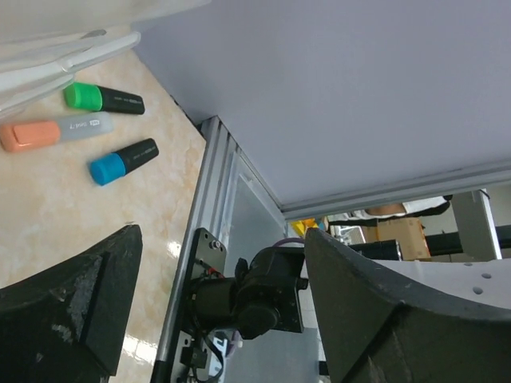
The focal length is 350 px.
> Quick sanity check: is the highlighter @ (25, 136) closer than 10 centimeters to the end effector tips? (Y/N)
N
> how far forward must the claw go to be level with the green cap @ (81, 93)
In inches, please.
about 8.1 inches
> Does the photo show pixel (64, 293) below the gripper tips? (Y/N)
Y
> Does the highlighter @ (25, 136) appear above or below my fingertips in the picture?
above
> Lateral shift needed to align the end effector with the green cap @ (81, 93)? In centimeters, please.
left by 13.6 centimeters
